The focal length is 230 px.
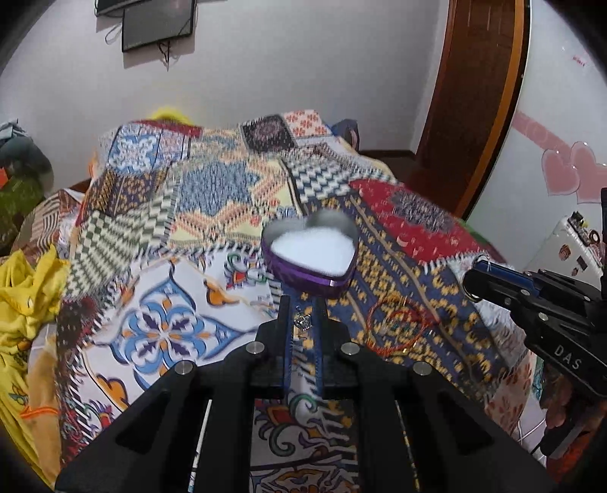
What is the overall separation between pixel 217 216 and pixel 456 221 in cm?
36.2

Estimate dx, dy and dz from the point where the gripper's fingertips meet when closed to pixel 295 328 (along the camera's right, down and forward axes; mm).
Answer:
(-7, 35, 55)

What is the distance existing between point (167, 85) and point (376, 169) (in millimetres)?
1220

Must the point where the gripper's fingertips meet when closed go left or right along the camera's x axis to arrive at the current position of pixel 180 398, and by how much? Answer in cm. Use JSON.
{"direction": "left", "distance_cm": 3.6}

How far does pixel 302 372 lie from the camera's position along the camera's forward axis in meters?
0.145

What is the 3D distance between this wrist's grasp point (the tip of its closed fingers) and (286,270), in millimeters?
83

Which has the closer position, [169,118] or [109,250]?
[109,250]

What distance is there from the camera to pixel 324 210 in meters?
0.262

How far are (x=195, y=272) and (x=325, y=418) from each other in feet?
0.543

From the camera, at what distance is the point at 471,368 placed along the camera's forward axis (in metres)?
0.147

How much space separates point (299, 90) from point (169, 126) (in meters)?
1.007

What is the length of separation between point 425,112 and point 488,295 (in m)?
2.216

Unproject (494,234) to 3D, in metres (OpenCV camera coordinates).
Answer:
(0.963, -0.049, 0.892)

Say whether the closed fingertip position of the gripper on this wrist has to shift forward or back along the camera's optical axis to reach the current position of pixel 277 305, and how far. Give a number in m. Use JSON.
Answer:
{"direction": "forward", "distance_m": 0.073}

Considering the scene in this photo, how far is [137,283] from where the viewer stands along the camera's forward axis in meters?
0.164

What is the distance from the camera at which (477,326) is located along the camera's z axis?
0.584ft

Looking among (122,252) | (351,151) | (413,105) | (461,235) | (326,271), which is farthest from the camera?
(413,105)

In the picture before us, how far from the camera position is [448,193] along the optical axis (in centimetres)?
168.3

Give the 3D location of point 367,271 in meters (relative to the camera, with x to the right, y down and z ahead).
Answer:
(0.065, 0.028, 0.234)

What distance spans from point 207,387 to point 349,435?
0.349 ft

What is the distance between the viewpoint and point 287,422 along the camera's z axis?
0.108 meters

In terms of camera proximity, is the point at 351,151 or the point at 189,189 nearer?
the point at 189,189

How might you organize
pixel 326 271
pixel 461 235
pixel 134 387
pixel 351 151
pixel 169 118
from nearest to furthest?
pixel 134 387, pixel 326 271, pixel 461 235, pixel 351 151, pixel 169 118

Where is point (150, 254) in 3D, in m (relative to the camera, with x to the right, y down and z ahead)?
(-0.156, 0.010, 0.200)

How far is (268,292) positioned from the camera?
21.3 centimetres

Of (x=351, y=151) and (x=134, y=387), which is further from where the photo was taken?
(x=351, y=151)

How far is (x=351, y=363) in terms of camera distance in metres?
0.072
